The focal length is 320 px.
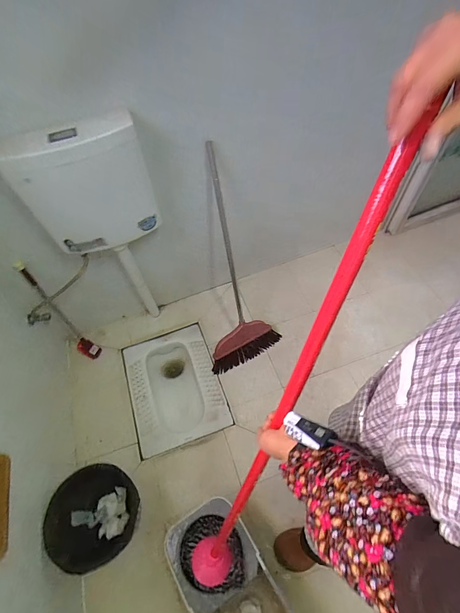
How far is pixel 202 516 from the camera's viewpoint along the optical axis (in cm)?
98.1

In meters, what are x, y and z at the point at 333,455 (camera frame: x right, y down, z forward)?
(0.132, 0.190, 0.403)

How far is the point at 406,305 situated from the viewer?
1725mm

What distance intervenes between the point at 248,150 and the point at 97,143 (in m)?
0.502

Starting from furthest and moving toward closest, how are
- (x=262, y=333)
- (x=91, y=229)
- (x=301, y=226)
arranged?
(x=301, y=226) > (x=262, y=333) > (x=91, y=229)

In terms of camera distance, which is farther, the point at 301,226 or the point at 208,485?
the point at 301,226

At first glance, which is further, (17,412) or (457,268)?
(457,268)

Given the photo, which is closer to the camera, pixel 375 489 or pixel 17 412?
pixel 375 489

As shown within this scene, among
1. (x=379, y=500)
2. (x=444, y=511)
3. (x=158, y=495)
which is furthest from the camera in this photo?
(x=158, y=495)

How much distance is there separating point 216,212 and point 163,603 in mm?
1401

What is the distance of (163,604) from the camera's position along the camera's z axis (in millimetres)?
1050

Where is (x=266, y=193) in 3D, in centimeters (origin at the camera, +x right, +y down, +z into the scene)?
(16.5, -50.7, 141.9)

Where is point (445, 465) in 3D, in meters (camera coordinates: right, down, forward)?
(0.131, 0.097, 0.192)

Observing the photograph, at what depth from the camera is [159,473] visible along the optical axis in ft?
4.077

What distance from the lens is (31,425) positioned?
125.8cm

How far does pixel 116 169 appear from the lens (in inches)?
37.06

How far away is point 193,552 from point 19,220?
1126 mm

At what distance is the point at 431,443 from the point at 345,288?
21.5cm

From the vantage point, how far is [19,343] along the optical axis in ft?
4.227

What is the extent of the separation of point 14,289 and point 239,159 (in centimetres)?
96.6

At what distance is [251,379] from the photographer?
141.7cm

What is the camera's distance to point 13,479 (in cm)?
109.2

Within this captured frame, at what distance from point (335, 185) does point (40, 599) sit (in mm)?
1793
